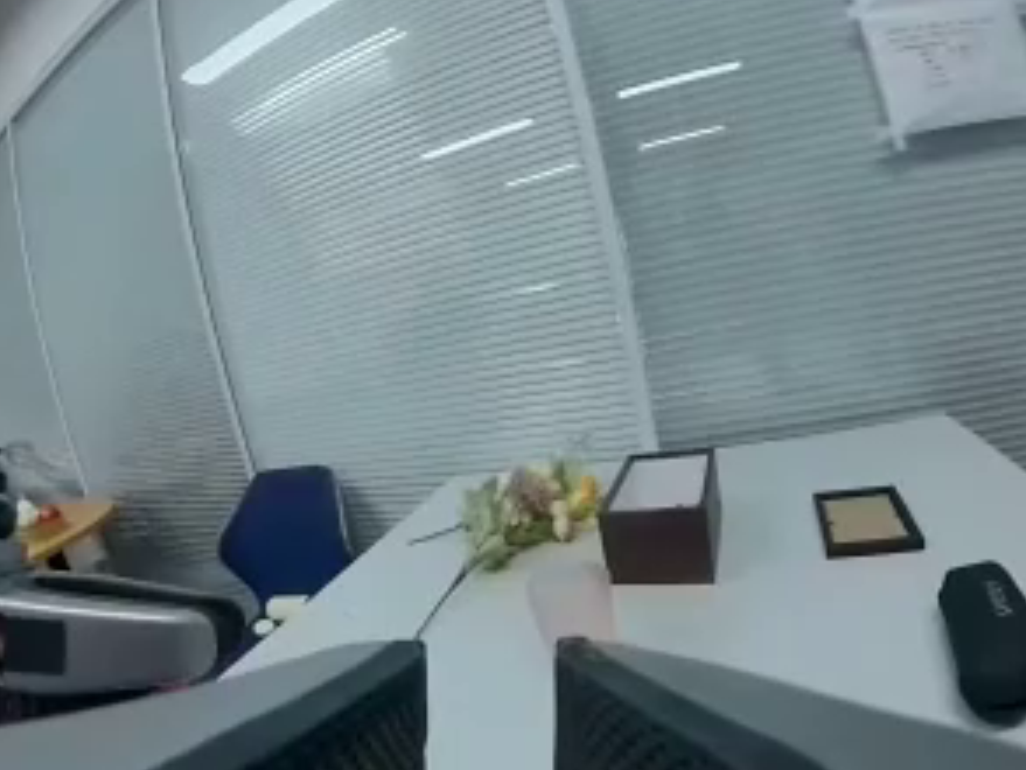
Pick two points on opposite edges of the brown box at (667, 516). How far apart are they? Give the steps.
Real size ~ 13.1 cm
Edges: (600, 516), (719, 516)
Size in pixels = 719 - 600 = 119 px
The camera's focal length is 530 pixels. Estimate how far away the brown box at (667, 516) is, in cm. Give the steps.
Depth = focal length * real size / size in pixels = 530 * 13.1 / 119 = 58.3 cm
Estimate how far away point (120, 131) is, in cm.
146.3
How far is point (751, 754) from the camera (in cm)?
6.1
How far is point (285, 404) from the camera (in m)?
1.379
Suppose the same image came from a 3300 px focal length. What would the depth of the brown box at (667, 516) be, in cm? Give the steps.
Depth = focal length * real size / size in pixels = 3300 * 13.1 / 119 = 363.3 cm
